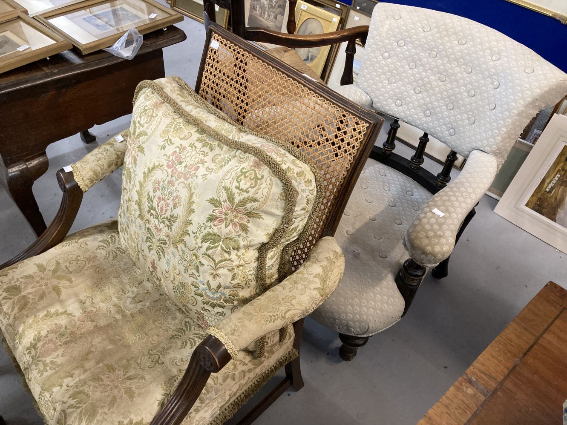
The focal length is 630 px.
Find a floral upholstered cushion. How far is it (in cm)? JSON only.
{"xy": [210, 201], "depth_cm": 133.3}
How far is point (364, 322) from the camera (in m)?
1.630
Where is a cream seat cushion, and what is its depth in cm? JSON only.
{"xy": [372, 251], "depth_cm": 172.6}
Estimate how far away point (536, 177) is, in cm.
230.5
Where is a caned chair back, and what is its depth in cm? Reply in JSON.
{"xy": [291, 118], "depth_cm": 146.0}
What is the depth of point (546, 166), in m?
2.267
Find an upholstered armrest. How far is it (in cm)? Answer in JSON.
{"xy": [285, 298], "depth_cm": 132.4}
